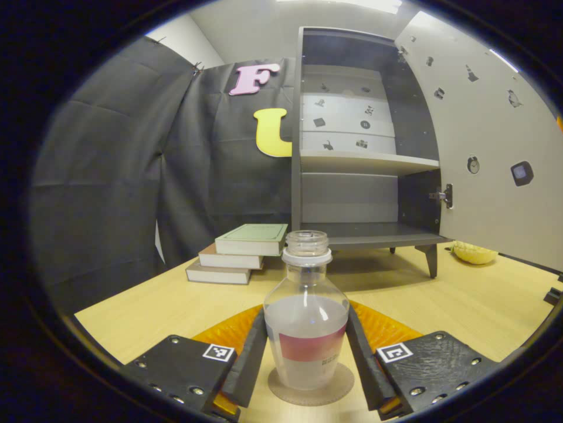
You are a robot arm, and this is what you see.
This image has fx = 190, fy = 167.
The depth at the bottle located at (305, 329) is 3.6 inches.
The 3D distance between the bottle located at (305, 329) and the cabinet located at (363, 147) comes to 29.5 inches.
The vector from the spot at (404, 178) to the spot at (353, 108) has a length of 16.2 inches.
